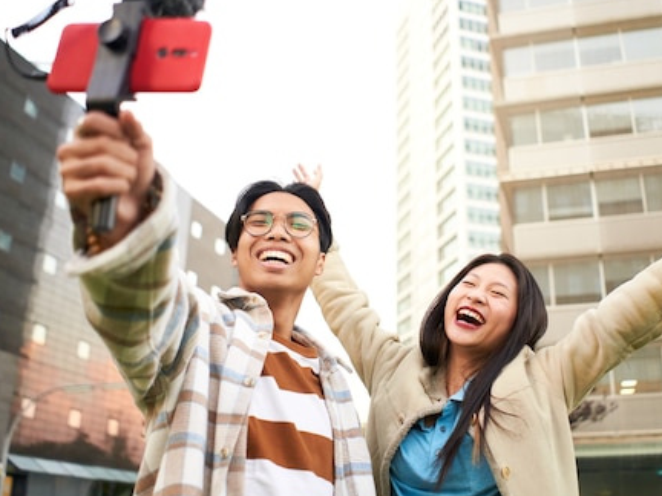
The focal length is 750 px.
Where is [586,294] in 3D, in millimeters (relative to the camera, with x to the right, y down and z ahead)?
(8352, 1530, 24175)

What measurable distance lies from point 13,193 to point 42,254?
12.7 ft

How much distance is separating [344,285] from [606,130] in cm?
2417

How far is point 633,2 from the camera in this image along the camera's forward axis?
2563cm

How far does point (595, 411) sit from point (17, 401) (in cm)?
3101

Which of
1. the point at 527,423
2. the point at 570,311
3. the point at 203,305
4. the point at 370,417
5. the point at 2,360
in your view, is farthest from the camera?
the point at 2,360

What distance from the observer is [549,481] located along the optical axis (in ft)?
8.45

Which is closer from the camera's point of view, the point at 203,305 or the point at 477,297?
the point at 203,305

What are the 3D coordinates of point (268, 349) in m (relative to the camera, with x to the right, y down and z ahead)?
(-0.21, 0.35, 2.57)

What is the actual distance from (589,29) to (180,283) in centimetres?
2741

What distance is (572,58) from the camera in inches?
1036

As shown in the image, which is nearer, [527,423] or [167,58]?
[167,58]

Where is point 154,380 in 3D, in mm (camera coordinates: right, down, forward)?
(-460, 345, 1983)

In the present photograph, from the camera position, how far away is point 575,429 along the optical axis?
22.7 m

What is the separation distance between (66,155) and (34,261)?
145 feet

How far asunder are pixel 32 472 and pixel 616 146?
34985 millimetres

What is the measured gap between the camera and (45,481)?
43.2 m

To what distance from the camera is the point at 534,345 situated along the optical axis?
315 centimetres

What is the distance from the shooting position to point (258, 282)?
2740 millimetres

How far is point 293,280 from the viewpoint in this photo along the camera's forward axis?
2770mm

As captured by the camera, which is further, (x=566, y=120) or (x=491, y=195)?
(x=491, y=195)

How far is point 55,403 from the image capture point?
4403 cm

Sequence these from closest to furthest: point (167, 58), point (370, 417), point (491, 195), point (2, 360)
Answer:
1. point (167, 58)
2. point (370, 417)
3. point (2, 360)
4. point (491, 195)
